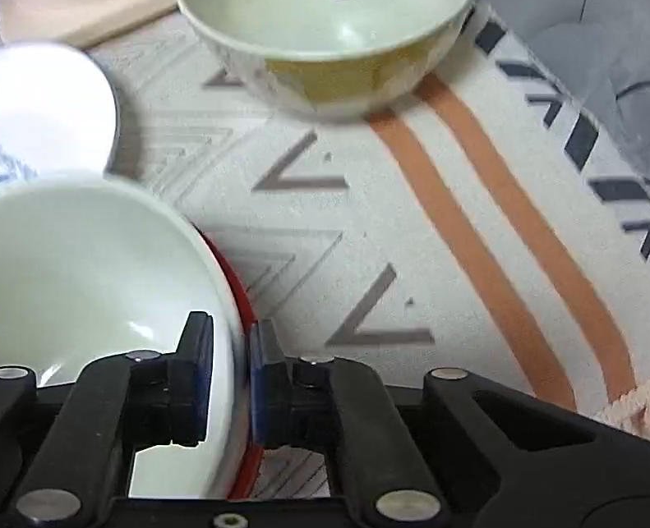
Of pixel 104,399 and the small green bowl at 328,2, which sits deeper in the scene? small green bowl at 328,2
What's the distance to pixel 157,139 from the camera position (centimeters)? 30.9
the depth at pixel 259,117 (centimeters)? 31.1
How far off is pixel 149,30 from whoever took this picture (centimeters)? 34.8
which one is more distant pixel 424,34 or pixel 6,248 pixel 424,34
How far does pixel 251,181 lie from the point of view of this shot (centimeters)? 29.0
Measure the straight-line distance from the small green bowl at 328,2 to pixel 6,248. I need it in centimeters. 23.5
